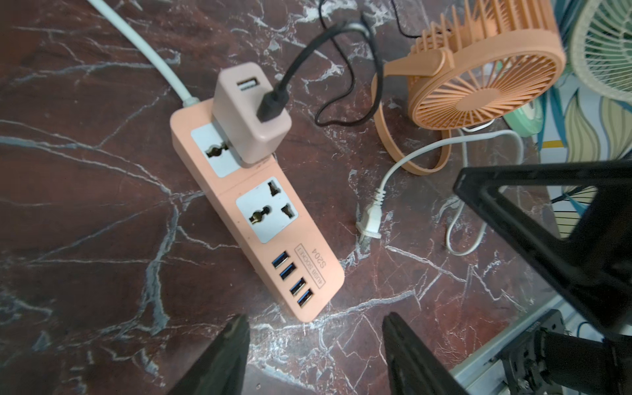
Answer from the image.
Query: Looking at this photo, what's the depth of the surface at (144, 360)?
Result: Roughly 134 millimetres.
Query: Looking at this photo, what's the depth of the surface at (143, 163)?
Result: Roughly 152 millimetres.
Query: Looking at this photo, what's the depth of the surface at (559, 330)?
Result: Roughly 366 millimetres.
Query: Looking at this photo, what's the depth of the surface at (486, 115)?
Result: Roughly 265 millimetres.
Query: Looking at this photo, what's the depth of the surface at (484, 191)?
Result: Roughly 125 millimetres.
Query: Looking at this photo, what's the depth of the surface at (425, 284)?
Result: Roughly 258 millimetres.
